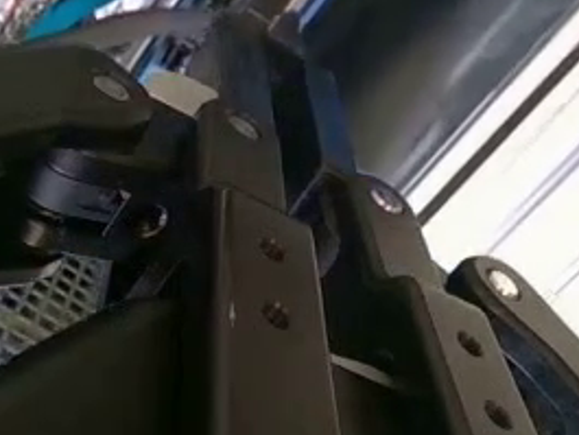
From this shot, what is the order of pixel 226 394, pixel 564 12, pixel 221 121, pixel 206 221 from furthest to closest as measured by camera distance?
pixel 564 12 → pixel 221 121 → pixel 206 221 → pixel 226 394

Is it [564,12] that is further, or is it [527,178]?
[527,178]

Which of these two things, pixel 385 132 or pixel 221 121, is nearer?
pixel 221 121

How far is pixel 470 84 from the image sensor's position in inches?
8.25

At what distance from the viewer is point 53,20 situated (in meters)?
0.23

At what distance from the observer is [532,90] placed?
183 millimetres

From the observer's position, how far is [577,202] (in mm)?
384

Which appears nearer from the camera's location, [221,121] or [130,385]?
[130,385]

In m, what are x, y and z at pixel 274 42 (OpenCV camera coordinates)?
(-0.003, -0.032, 0.157)

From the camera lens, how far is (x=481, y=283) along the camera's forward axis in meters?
0.12

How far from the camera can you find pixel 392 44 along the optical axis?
0.28 meters

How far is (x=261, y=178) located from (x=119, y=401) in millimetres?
41

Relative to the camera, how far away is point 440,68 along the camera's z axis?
232 mm

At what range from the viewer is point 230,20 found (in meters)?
0.16

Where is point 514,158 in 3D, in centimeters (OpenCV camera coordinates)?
(9.5, -2.6, 37.3)

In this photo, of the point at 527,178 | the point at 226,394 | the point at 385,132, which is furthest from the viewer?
the point at 527,178

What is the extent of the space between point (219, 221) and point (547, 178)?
0.31 m

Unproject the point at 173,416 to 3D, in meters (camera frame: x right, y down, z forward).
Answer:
(-0.010, 0.018, 0.079)

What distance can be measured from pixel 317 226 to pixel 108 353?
0.169ft

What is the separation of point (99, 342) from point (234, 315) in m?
0.01

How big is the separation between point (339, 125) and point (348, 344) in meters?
0.05

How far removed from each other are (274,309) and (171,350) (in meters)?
0.01

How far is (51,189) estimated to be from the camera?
0.341 ft
